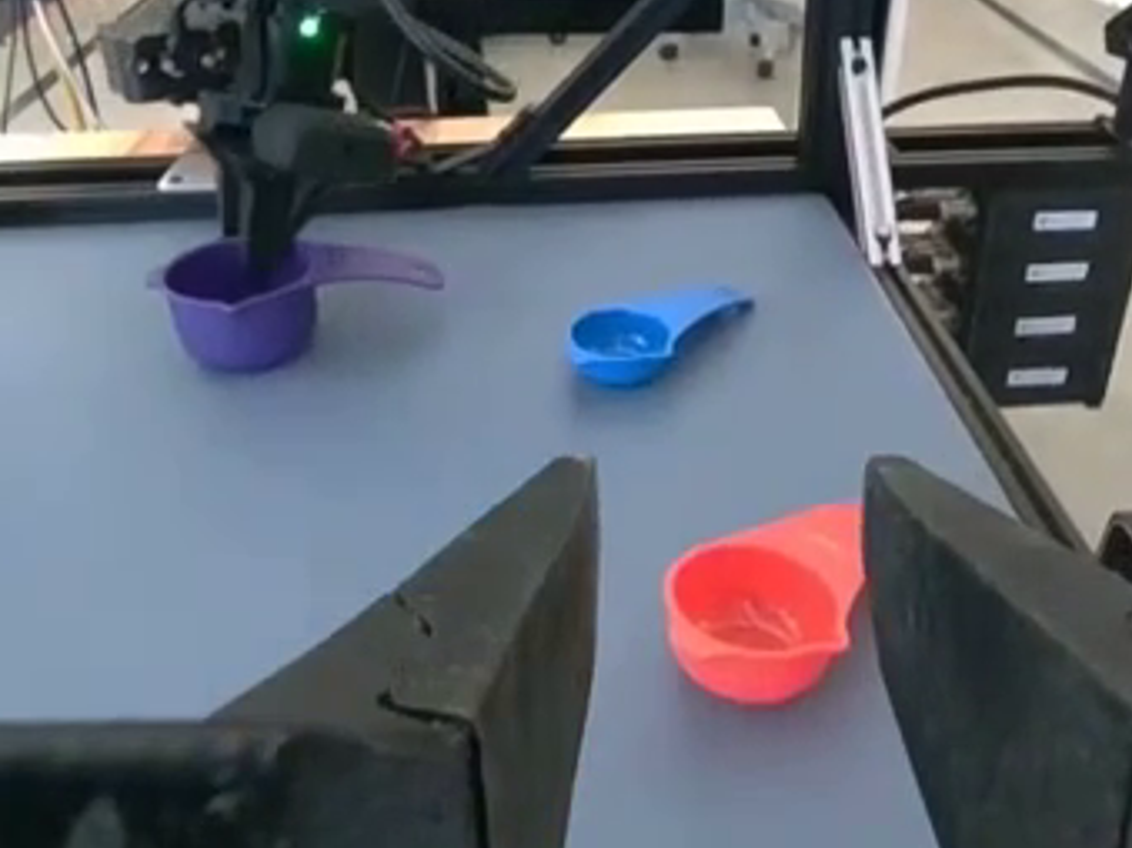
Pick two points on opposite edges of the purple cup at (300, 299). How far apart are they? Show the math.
Physical size ≈ 6.1 cm
Edges: (300, 245), (300, 355)
Apparent size = 355 - 245 = 110 px
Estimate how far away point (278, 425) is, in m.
0.52
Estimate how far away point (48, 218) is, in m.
0.72
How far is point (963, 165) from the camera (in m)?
0.77
